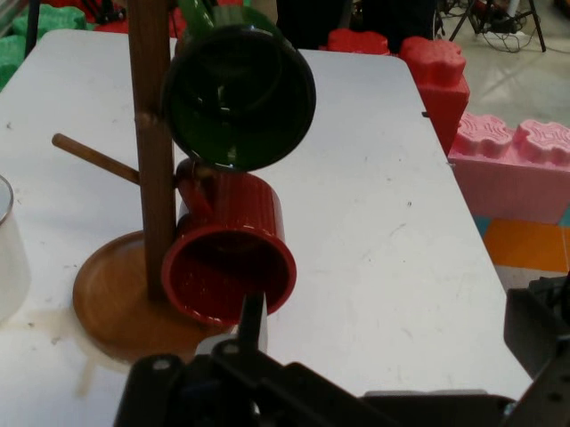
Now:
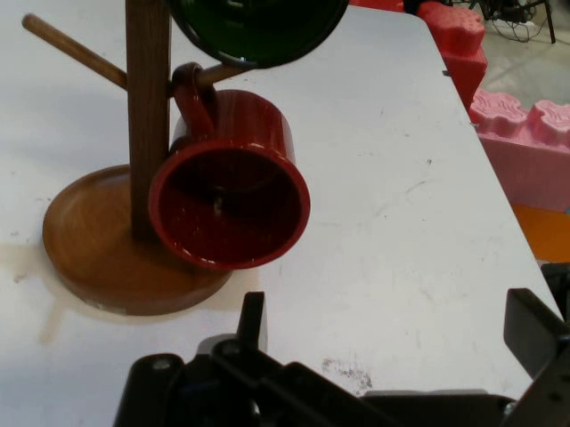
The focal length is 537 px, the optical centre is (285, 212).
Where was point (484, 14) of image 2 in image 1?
[474, 28]
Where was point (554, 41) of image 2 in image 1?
[544, 49]
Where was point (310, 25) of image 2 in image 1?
[284, 133]
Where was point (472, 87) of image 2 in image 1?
[456, 117]
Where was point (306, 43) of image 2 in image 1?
[282, 150]
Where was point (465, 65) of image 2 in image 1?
[448, 96]
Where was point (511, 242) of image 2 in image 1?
[483, 277]
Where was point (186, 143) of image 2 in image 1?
[190, 227]
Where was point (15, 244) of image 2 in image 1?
[49, 309]
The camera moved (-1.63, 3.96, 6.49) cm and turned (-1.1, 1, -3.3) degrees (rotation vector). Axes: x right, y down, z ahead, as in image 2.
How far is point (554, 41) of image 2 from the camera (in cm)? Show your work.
Match in image 1: (544, 49)
Lens distortion: small
Without the rotation = (544, 49) rotated by (1.1, -1, 3.3) degrees = (543, 54)
Disparity in y = 54 - 41 = 13 px
Pixels from centre = 54 - 212 = -158 px
Depth = (focal length * move down - pixels from centre * move ahead) / disparity = (537 * 3.96 - (-158) * 6.49) / 13 = (2126.52 - (-1025.42)) / 13 = 3151.94 / 13 = 242.5 cm
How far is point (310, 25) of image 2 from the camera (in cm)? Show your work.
Match in image 1: (284, 133)
Lens distortion: small
Without the rotation = (284, 133) rotated by (1.1, -1, 3.3) degrees = (279, 122)
Disparity in y = 122 - 25 = 97 px
Pixels from centre = 122 - 212 = -90 px
Depth = (focal length * move down - pixels from centre * move ahead) / disparity = (537 * 3.96 - (-90) * 6.49) / 97 = (2126.52 - (-584.1)) / 97 = 2710.62 / 97 = 27.9 cm
